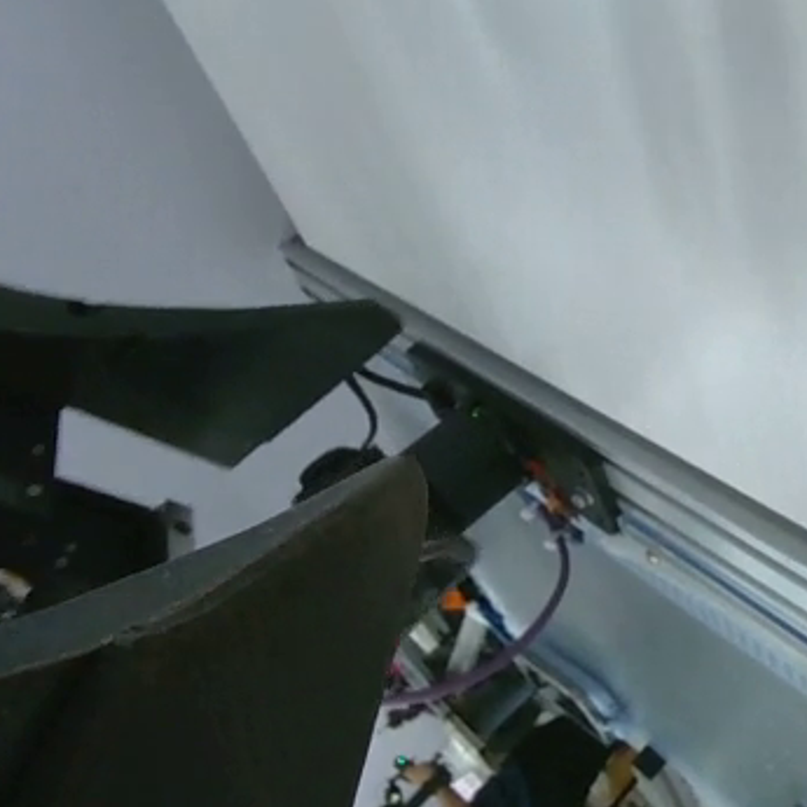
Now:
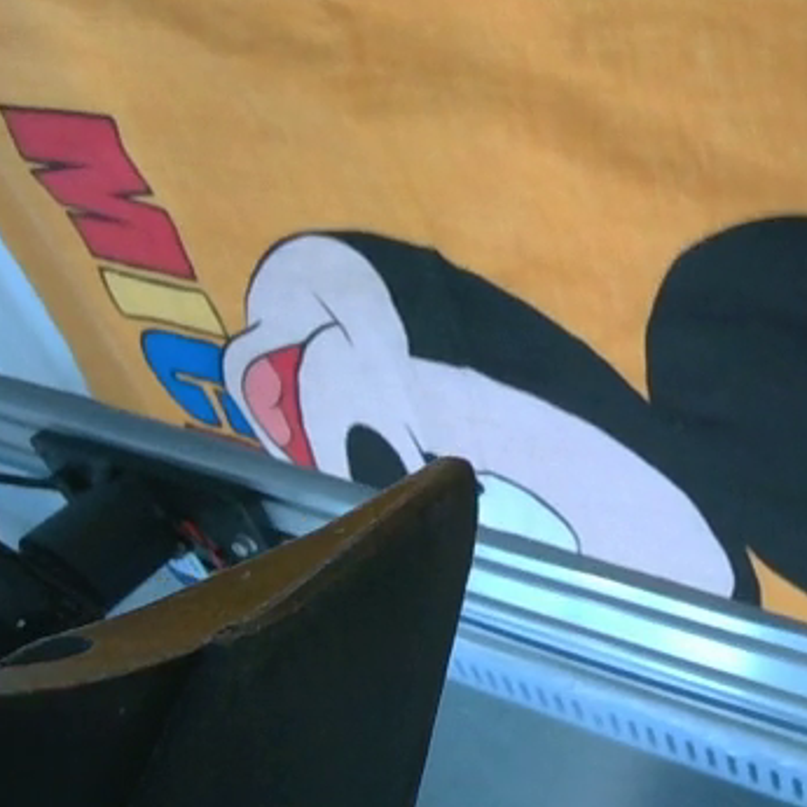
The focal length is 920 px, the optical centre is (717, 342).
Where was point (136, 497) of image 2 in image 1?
[486, 424]
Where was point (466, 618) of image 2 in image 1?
[784, 619]
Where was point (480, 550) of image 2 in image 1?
out of view
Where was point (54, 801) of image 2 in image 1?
on the gripper
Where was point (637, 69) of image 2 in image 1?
out of view
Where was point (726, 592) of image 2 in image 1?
out of view
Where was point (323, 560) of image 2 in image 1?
on the gripper
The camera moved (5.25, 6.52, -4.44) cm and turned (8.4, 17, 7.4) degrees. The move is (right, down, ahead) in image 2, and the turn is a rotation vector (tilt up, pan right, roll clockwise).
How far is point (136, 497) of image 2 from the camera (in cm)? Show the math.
Match in image 1: (486, 424)
Lens distortion: too large to triangulate
Depth by eye ≈ 52.5 cm
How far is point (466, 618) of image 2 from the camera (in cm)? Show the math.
Match in image 1: (784, 619)
Lens distortion: small
Corrected for the turn = (784, 619) rotated by (-8.4, -17, -7.4) degrees = (551, 787)
Shift in y = 787 - 618 = 169 px
Pixels from centre = 787 - 342 = 445 px
Depth = (focal length × move down - pixels from centre × move ahead) / shift = (920 × 6.52 - 445 × (-4.44)) / 169 = (5998.4 - (-1975.8)) / 169 = 7974.2 / 169 = 47.2 cm
